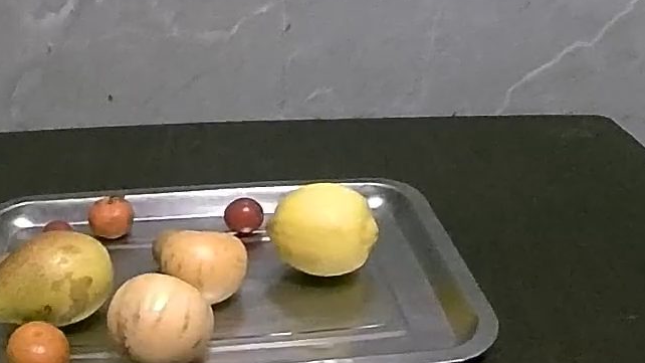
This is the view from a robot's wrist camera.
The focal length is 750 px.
Q: Which direction, right or left, is a sideways-moving arm going if it passes over the small round fruit at <36, 349> before the yellowish fruit at <320, 226>?
A: Right
Q: In the camera view, does sliding the small round fruit at <36, 349> toward the yellowish fruit at <320, 226> mean moving it right or left?
A: Right
